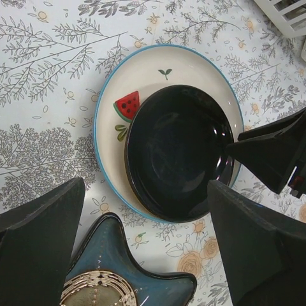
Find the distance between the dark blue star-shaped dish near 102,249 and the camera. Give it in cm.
The camera is 25.2 centimeters from the dark blue star-shaped dish near 102,249.

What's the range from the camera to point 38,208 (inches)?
3.7 inches.

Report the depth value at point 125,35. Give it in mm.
It's 293 millimeters away.

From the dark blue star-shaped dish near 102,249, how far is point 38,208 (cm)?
Looks like 17.6 centimeters.

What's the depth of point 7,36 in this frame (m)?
Maybe 0.235 meters.

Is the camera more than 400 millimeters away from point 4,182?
No

